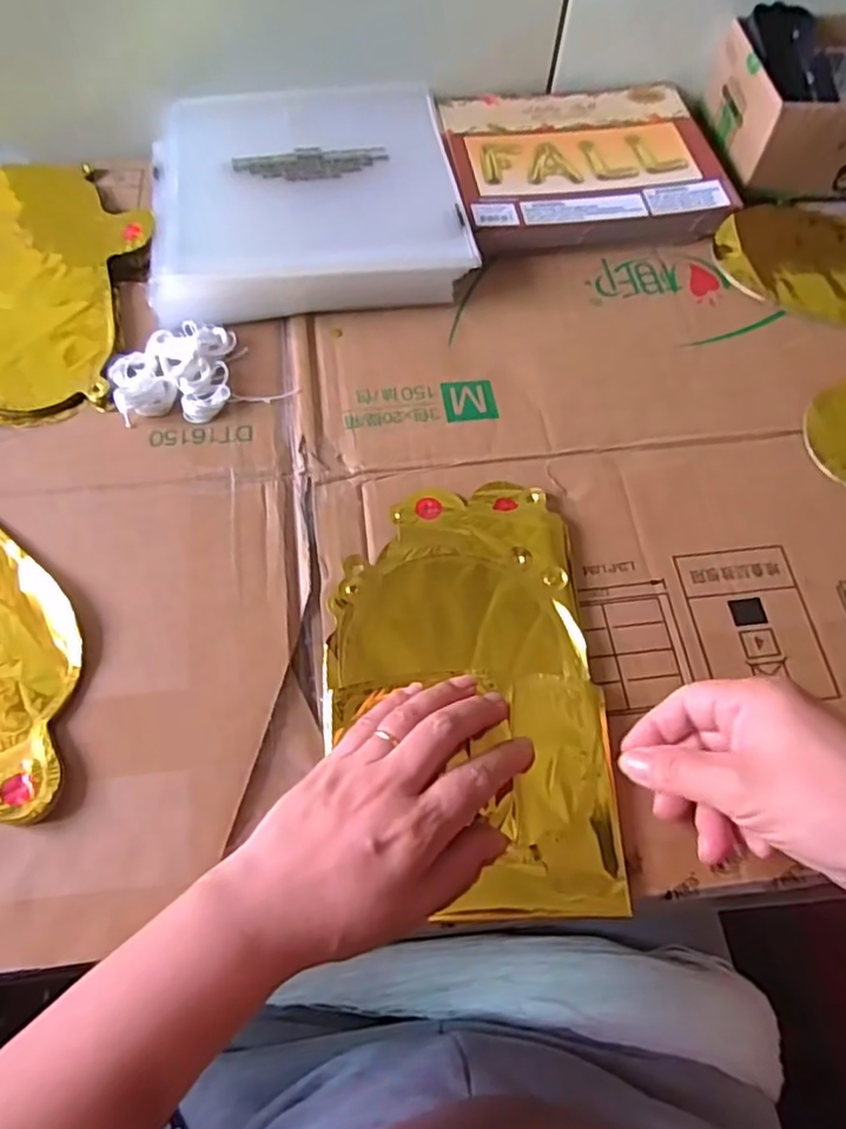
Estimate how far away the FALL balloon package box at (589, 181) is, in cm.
55.1
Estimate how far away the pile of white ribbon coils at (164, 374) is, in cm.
44.9
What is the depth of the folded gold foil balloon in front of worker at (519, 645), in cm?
36.7
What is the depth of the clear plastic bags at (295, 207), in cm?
52.0
